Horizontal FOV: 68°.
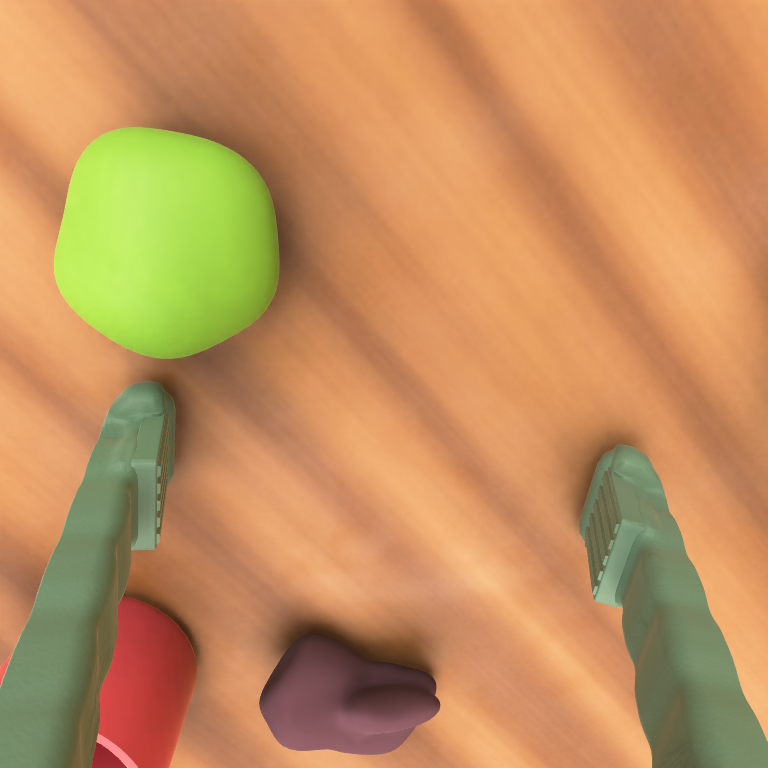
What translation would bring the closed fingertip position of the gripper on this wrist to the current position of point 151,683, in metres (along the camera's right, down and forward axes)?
(-0.068, 0.063, -0.010)

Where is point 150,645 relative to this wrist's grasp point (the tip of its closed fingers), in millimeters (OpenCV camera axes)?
(-72, 56, -1)

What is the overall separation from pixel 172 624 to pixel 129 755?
0.045 metres

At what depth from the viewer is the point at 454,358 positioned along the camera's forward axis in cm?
16.6

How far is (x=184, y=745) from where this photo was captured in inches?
8.24

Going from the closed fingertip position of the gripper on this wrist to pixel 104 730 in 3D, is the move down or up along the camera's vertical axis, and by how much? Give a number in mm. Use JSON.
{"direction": "down", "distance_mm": 64}

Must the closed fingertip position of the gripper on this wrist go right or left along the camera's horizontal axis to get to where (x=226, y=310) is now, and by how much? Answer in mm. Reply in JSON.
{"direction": "left", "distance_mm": 37}

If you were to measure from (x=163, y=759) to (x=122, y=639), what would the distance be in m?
0.035

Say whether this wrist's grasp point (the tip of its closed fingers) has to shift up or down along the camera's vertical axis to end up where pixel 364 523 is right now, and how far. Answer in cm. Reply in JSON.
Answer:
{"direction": "down", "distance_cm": 2.1}

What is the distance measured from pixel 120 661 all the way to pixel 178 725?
0.096 ft

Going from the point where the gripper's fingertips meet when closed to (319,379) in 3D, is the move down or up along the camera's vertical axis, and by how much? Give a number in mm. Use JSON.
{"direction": "up", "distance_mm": 25}

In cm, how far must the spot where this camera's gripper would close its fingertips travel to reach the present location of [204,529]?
6.3

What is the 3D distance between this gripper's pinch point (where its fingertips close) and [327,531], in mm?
31

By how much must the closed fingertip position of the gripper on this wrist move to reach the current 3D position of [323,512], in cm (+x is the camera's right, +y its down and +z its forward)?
(-2.0, 1.7, 0.6)

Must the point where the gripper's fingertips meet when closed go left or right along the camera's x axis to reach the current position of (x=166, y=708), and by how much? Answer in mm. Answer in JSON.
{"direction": "left", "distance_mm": 64}

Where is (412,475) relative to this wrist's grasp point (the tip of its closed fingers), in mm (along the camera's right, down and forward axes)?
(8, 5, 2)

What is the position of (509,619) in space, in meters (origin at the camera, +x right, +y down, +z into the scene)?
(0.043, 0.080, 0.195)

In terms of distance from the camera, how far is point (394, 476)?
177mm

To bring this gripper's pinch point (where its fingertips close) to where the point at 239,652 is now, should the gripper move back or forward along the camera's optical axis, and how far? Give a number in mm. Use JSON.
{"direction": "forward", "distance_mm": 22}

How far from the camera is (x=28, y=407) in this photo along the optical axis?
16.9 cm
